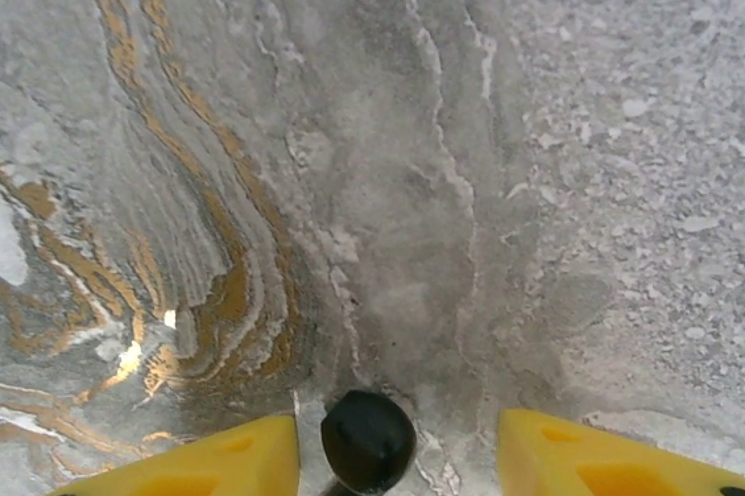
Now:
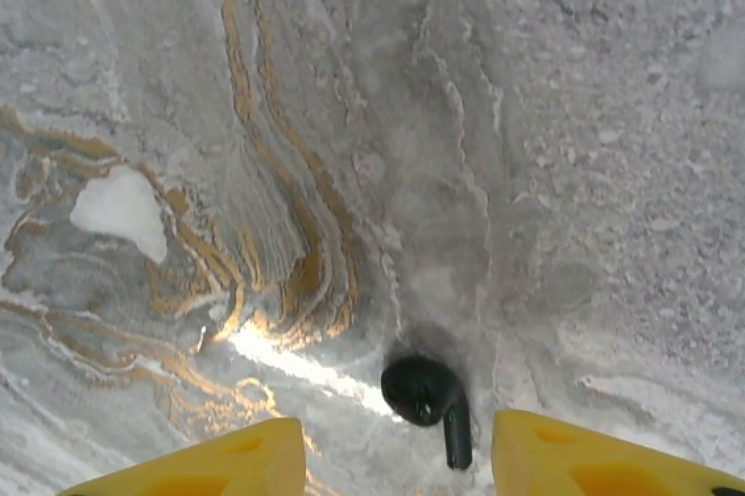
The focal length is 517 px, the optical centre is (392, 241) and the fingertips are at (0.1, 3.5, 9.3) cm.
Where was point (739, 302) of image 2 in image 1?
out of view
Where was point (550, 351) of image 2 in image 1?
[550, 384]
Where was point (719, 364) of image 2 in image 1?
out of view
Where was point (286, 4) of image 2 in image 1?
out of view
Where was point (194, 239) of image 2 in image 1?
[66, 252]
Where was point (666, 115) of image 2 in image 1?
[711, 79]
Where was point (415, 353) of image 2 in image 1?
[377, 392]
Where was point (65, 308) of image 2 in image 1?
out of view
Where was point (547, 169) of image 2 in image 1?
[554, 152]
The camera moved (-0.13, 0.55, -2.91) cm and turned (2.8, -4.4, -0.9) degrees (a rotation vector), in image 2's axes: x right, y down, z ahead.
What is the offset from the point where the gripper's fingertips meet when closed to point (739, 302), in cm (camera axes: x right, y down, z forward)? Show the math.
Same point in image 1: out of view, so can't triangulate
Estimated depth: about 11.3 cm
Right of the camera = (x - centre x) * depth / focal length = (739 - 392) * 11.3 / 517 = 7.6 cm
Down from the camera = (y - centre y) * depth / focal length = (302 - 241) * 11.3 / 517 = 1.3 cm
From the fingertips = (right, down, depth) - fingertips = (7.6, 1.3, 11.3) - (0.1, 3.5, 9.3) = (7.5, -2.2, 2.0) cm
Is that point where the fingertips would close? no
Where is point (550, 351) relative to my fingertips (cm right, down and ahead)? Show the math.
Same point in image 1: (550, 384)
Lens distortion: small
Corrected for the turn = (550, 384) rotated by (-2.8, 4.4, 0.9) degrees = (595, 419)
Parallax in y = 419 - 351 = 68 px
Pixels from centre = 419 - 241 = 178 px
Depth = (focal length * move down - pixels from centre * move ahead) / parallax = (517 * 0.55 - 178 * (-2.91)) / 68 = (284.35 - (-517.98)) / 68 = 802.33 / 68 = 11.8 cm
Right of the camera = (x - centre x) * depth / focal length = (550 - 392) * 11.8 / 517 = 3.6 cm
Down from the camera = (y - centre y) * depth / focal length = (351 - 241) * 11.8 / 517 = 2.5 cm
From the fingertips = (right, down, depth) - fingertips = (3.6, 2.5, 11.8) - (0.1, 3.5, 9.3) = (3.5, -1.0, 2.5) cm
Is that point where the fingertips would close? no
